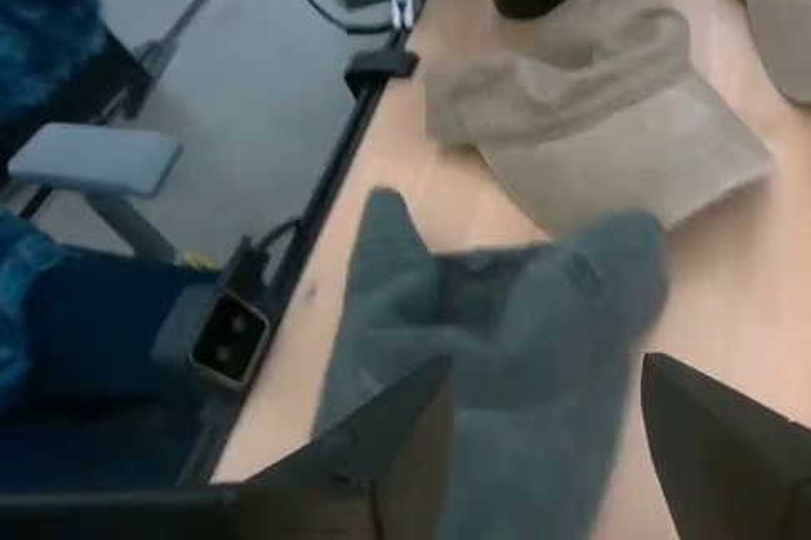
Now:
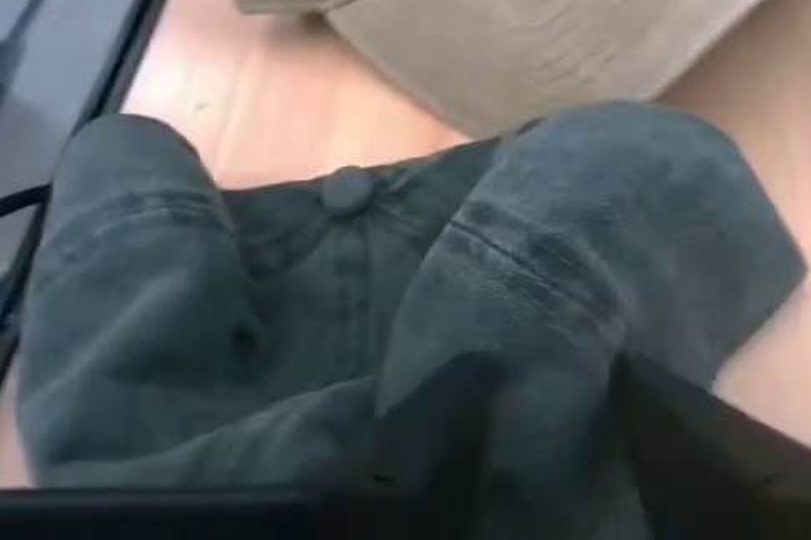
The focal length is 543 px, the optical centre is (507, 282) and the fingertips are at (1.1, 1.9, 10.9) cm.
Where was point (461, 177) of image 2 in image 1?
[541, 258]
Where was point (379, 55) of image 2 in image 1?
[507, 182]
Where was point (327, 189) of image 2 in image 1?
[470, 261]
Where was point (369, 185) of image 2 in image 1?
[491, 260]
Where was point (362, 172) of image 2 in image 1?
[489, 253]
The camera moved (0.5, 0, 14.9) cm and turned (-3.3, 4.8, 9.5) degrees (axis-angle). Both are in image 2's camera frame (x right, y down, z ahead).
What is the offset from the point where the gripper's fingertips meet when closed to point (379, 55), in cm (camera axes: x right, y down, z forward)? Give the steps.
Same point in image 1: (507, 182)
Lens distortion: small
Without the rotation = (507, 182) rotated by (3.3, -4.8, -9.5) degrees = (442, 154)
Shift in y = 154 - 55 = 99 px
Pixels from centre = 154 - 282 = -128 px
Depth = (focal length * move down - pixels from centre * move ahead) / shift = (543 * 0 - (-128) * 14.9) / 99 = (0 - (-1907.2)) / 99 = 1907.2 / 99 = 19.3 cm
Right of the camera = (x - centre x) * depth / focal length = (379 - 507) * 19.3 / 543 = -4.5 cm
Down from the camera = (y - centre y) * depth / focal length = (55 - 282) * 19.3 / 543 = -8.1 cm
From the fingertips = (right, down, depth) - fingertips = (-4.5, -8.1, 19.3) - (1.1, 1.9, 10.9) = (-5.6, -10.0, 8.4) cm
Between the fingers? no
